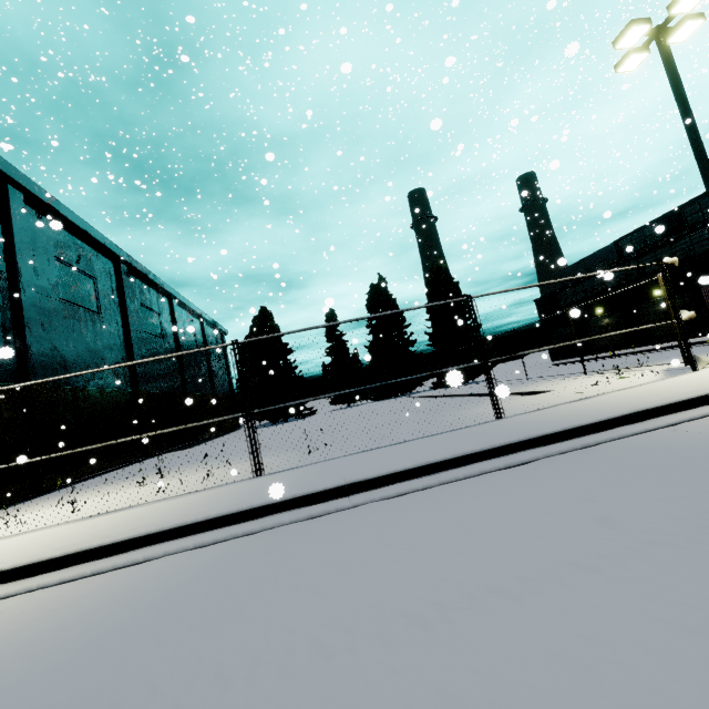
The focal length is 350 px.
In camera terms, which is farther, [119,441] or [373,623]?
[119,441]

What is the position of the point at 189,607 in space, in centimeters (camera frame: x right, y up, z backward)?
(-149, -230, -322)

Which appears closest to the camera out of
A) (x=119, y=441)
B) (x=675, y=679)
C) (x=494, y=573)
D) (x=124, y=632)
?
(x=675, y=679)

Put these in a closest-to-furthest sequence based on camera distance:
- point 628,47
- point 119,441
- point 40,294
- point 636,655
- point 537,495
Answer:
point 636,655 < point 537,495 < point 119,441 < point 628,47 < point 40,294

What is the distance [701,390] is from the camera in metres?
6.36

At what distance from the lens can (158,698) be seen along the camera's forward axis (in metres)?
2.18

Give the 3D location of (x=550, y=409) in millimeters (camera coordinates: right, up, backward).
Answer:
(4486, -1258, -8133)

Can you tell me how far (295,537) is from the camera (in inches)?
171

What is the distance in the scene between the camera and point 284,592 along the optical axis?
3137 millimetres

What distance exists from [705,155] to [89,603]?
16300 millimetres

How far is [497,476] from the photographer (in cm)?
501

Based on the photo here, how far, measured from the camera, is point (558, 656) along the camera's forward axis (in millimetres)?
1862

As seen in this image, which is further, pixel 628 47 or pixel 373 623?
pixel 628 47

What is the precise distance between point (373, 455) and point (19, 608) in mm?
5295

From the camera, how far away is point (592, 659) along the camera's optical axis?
1799mm

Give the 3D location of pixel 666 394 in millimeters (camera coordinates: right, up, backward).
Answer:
(6062, -786, -6891)

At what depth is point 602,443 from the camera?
5469 millimetres

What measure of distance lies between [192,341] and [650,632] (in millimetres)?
46108

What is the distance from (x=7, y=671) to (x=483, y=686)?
3.67 m

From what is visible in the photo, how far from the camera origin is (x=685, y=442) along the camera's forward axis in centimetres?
472

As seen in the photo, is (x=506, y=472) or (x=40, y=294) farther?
(x=40, y=294)

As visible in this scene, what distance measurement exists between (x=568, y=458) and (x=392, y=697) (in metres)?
4.40

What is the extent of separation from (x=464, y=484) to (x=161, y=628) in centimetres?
378
